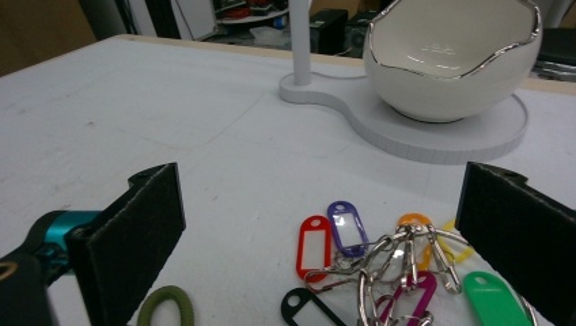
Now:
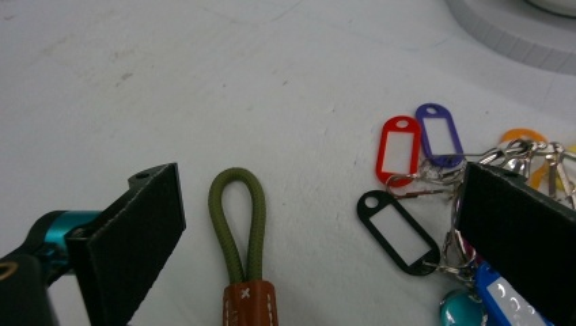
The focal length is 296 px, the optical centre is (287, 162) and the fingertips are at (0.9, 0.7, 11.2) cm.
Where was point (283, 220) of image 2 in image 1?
out of view
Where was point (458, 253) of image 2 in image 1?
out of view
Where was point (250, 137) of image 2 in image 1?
[182, 253]
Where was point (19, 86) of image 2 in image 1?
out of view
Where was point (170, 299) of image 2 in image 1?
out of view
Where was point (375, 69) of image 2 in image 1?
[292, 177]
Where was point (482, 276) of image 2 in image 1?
out of view
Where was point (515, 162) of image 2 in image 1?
[404, 244]
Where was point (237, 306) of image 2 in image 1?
out of view
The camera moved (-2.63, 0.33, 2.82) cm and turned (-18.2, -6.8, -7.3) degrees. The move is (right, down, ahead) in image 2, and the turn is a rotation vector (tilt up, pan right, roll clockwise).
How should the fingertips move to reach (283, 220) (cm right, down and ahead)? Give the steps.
In image 1: out of view, so can't triangulate
Depth by eye ≈ 15.7 cm
Right of the camera = (x - centre x) · depth / focal length = (283 - 287) · 15.7 / 296 = -0.2 cm
Down from the camera = (y - centre y) · depth / focal length = (220 - 162) · 15.7 / 296 = 3.1 cm
Offset = (right, down, depth) - fingertips = (-0.2, 3.1, 15.7) - (0.9, 0.7, 11.2) = (-1.1, 2.4, 4.5) cm
Between the fingers? no
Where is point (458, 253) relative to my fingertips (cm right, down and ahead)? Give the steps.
In image 1: out of view, so can't triangulate
Depth by eye ≈ 12.7 cm
Right of the camera = (x - centre x) · depth / focal length = (458 - 287) · 12.7 / 296 = 7.3 cm
Down from the camera = (y - centre y) · depth / focal length = (253 - 162) · 12.7 / 296 = 3.9 cm
Offset = (right, down, depth) - fingertips = (7.3, 3.9, 12.7) - (0.9, 0.7, 11.2) = (6.4, 3.2, 1.5) cm
Between the fingers? no
